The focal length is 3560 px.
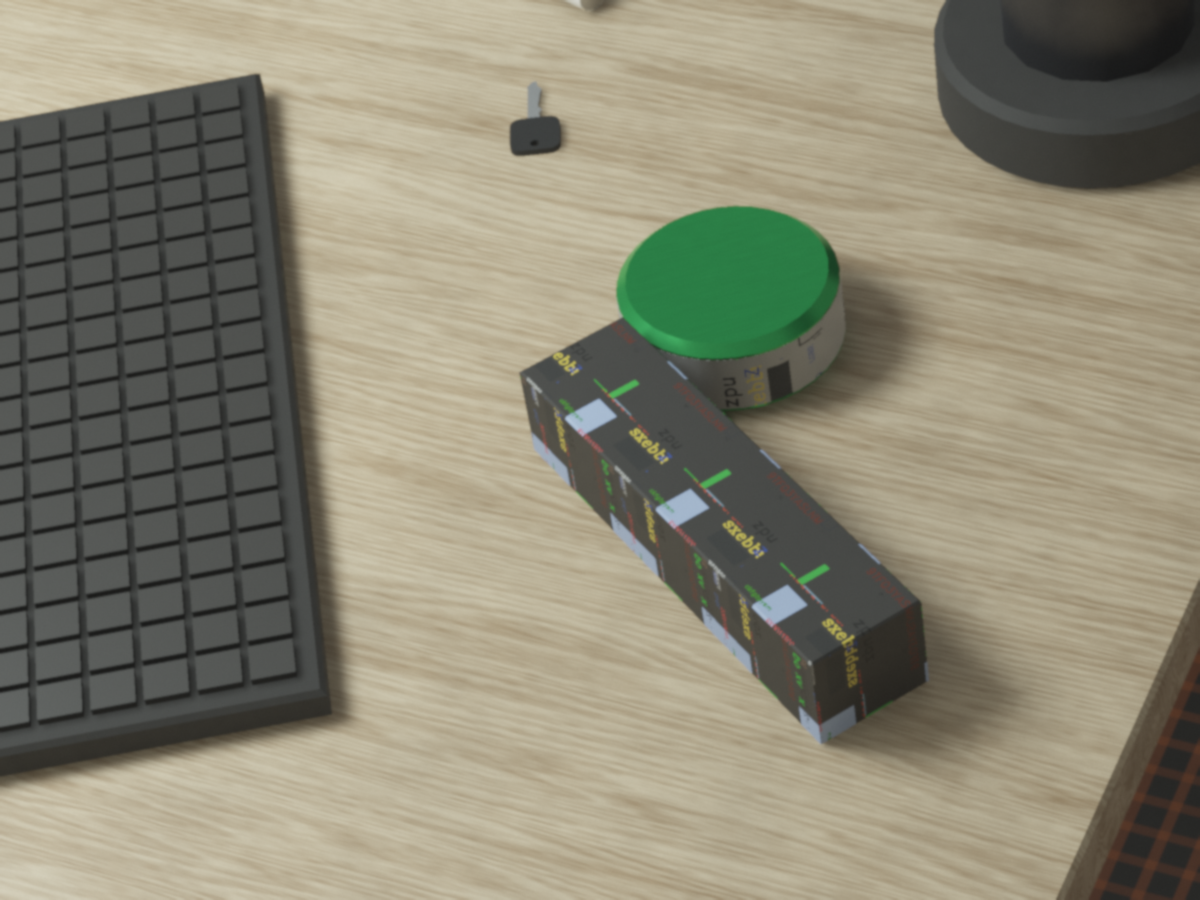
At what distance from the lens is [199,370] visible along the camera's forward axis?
4.477ft

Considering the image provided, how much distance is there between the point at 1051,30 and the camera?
4.528 ft

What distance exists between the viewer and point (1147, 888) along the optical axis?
191.6cm

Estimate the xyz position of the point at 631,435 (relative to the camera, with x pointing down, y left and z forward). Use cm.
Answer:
(-0.5, -1.1, 127.3)

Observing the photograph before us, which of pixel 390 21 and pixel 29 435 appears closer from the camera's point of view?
pixel 29 435

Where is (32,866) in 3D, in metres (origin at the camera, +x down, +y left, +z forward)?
(0.143, 0.195, 1.221)

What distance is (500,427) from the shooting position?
1.346 meters

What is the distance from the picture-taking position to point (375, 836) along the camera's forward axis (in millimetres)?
1211

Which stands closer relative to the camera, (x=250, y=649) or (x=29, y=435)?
(x=250, y=649)

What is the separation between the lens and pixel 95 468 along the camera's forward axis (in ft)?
4.373

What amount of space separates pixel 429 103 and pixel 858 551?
0.363 m

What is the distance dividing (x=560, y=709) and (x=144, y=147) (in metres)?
0.357

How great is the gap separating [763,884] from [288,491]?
0.255m

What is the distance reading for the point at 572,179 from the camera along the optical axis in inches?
56.83

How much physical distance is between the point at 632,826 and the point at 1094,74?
37.9cm

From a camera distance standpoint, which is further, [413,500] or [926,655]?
[413,500]

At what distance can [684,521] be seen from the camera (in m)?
1.239
